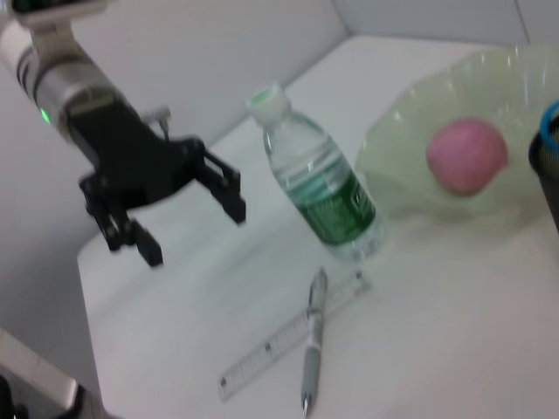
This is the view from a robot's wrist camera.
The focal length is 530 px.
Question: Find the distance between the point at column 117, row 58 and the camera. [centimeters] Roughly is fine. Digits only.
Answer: 79

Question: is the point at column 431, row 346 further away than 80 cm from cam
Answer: nope

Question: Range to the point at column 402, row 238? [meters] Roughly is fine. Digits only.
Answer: 0.47

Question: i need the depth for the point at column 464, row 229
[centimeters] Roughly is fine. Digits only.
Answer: 44

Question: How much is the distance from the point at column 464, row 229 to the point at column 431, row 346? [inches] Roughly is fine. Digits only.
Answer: 4

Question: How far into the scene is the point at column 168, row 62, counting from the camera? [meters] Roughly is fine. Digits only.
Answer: 0.83

